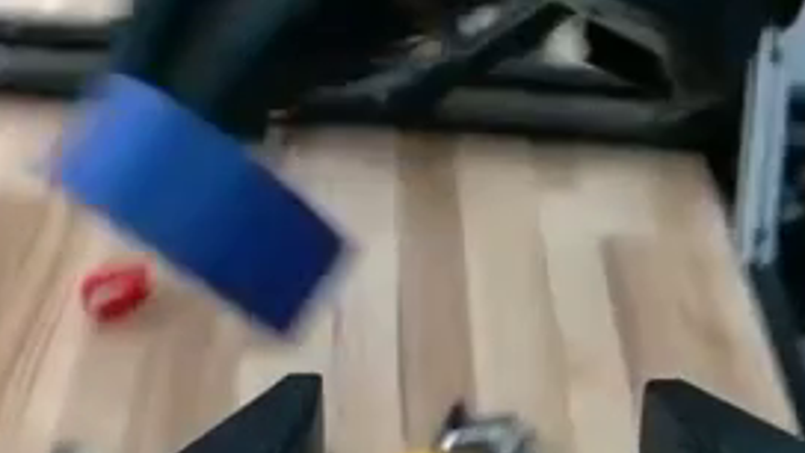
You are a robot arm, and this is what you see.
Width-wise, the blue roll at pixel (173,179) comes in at 2.5 cm.
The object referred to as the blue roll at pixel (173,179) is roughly 5.5 cm long.
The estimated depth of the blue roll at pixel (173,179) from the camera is 17.7 cm.
